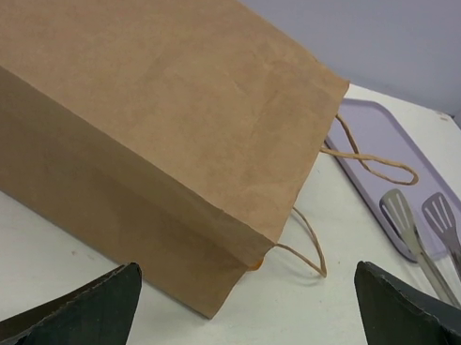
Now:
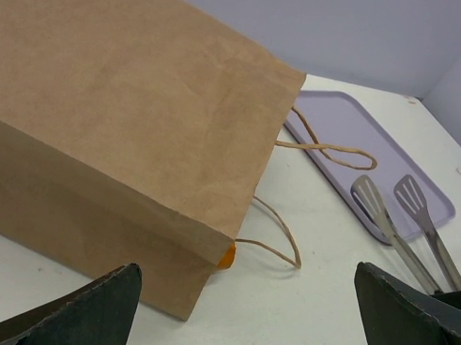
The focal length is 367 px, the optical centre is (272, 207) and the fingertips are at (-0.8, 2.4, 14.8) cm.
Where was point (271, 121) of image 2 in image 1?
[317, 126]
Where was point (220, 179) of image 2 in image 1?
[264, 181]
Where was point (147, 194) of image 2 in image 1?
[194, 189]
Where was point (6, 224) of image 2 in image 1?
[45, 205]
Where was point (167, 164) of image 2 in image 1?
[214, 161]
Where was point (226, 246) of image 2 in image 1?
[266, 249]
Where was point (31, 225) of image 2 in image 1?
[70, 208]
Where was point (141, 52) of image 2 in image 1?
[194, 45]
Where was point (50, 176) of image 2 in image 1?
[96, 162]
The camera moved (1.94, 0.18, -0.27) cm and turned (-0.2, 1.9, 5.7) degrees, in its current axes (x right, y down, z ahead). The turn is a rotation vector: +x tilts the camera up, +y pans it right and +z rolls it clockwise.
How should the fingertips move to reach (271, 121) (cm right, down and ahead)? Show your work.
Match in image 1: (317, 126)
Lens distortion: small
With the camera's turn undone = (317, 126) rotated by (0.2, -1.9, -5.7) degrees = (296, 121)
Shift in x = 296 − 271 = 25 px
Pixels from centre = 296 − 272 = 24 px
Depth = (focal length × move right − pixels from centre × move ahead) ÷ shift = (367 × 1.94 − 24 × (-0.27)) ÷ 25 = (711.98 − (-6.48)) ÷ 25 = 718.46 ÷ 25 = 28.7 cm
Right of the camera = (x − centre x) × depth ÷ focal length = (271 − 272) × 28.7 ÷ 367 = -0.1 cm
Down from the camera = (y − centre y) × depth ÷ focal length = (121 − 207) × 28.7 ÷ 367 = -6.7 cm
From the fingertips = (right, down, depth) − fingertips = (-0.1, -6.7, 28.7) − (-0.8, 2.4, 14.8) = (0.7, -9.1, 13.9) cm
Between the fingers? no
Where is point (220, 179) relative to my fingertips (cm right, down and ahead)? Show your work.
Match in image 1: (264, 181)
Lens distortion: small
With the camera's turn undone = (264, 181) rotated by (0.2, -1.9, -5.7) degrees = (249, 181)
Shift in x = 249 − 220 = 29 px
Pixels from centre = 249 − 272 = -23 px
Depth = (focal length × move right − pixels from centre × move ahead) ÷ shift = (367 × 1.94 − (-23) × (-0.27)) ÷ 29 = (711.98 − 6.21) ÷ 29 = 705.77 ÷ 29 = 24.3 cm
Right of the camera = (x − centre x) × depth ÷ focal length = (220 − 272) × 24.3 ÷ 367 = -3.4 cm
Down from the camera = (y − centre y) × depth ÷ focal length = (179 − 207) × 24.3 ÷ 367 = -1.9 cm
From the fingertips = (right, down, depth) − fingertips = (-3.4, -1.9, 24.3) − (-0.8, 2.4, 14.8) = (-2.6, -4.3, 9.5) cm
Between the fingers? no
